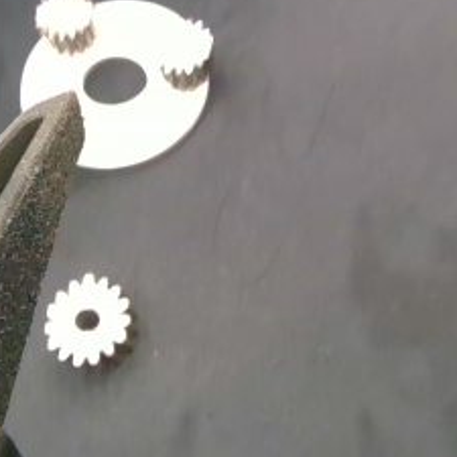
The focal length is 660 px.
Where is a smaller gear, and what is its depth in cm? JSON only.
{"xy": [63, 17], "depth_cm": 48.7}
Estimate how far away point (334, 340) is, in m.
0.41
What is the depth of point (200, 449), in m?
0.39
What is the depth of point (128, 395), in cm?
39.9
